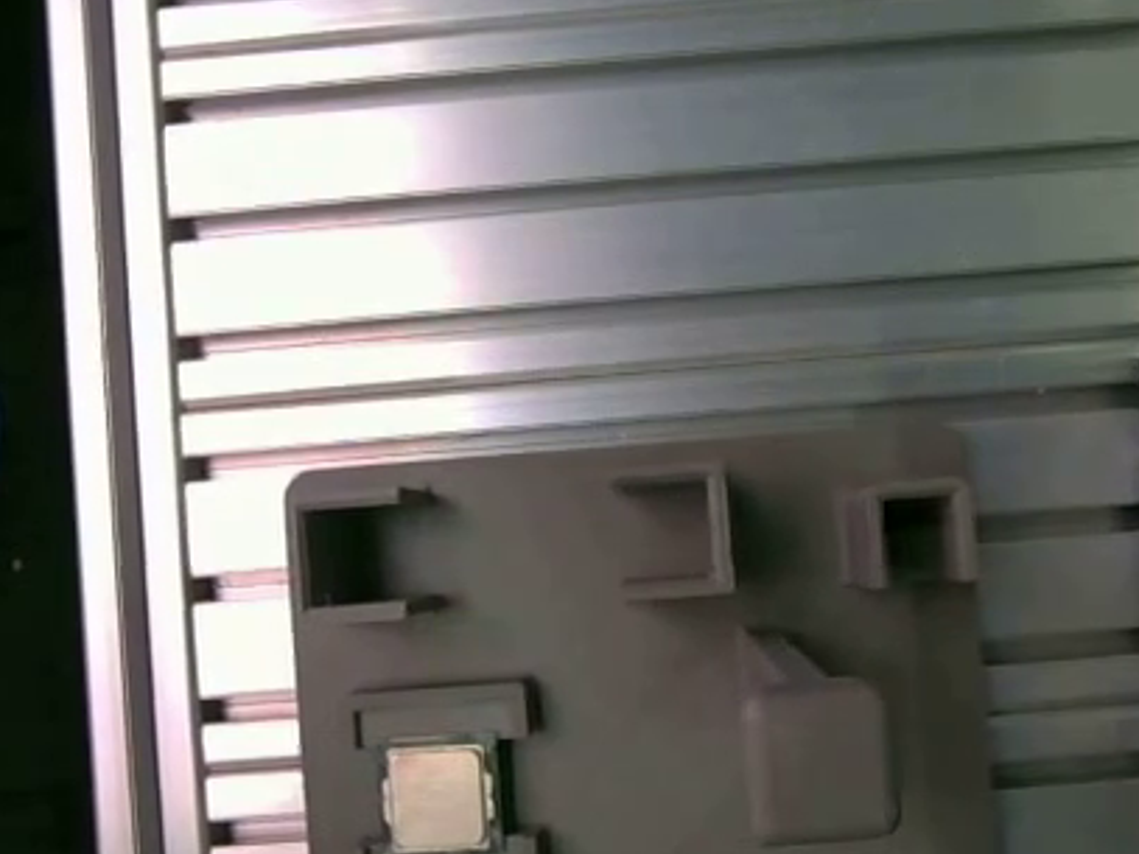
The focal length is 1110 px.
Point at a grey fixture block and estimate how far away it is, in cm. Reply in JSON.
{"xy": [815, 729], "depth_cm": 21.3}
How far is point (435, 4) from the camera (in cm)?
36.9
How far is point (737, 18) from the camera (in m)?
0.37
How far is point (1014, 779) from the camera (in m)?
0.36
